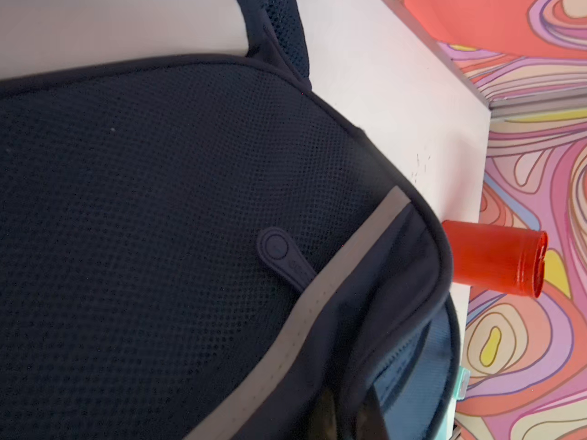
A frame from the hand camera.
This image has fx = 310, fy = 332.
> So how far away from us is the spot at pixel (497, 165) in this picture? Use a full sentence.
The estimated depth of the spot at pixel (497, 165) from the camera is 68.4 cm.
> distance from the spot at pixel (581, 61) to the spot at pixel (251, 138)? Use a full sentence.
In the real scene, the spot at pixel (581, 61) and the spot at pixel (251, 138) are separated by 66.2 cm, point to point.
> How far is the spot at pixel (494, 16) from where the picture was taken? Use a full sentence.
In camera coordinates, the spot at pixel (494, 16) has a depth of 42.6 cm.
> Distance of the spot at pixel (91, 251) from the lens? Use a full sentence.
From the look of it, the spot at pixel (91, 251) is 10.0 cm from the camera.
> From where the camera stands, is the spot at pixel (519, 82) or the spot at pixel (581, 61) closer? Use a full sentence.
Of the spot at pixel (519, 82) and the spot at pixel (581, 61), the shallower in depth is the spot at pixel (581, 61).
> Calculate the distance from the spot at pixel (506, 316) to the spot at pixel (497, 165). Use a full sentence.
A string stretched from the spot at pixel (506, 316) to the spot at pixel (497, 165) would measure 33.1 cm.
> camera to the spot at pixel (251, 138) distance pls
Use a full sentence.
The distance between the lens and the spot at pixel (251, 138) is 13.7 cm.
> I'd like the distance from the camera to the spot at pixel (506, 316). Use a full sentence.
The z-distance from the camera to the spot at pixel (506, 316) is 64.4 cm.
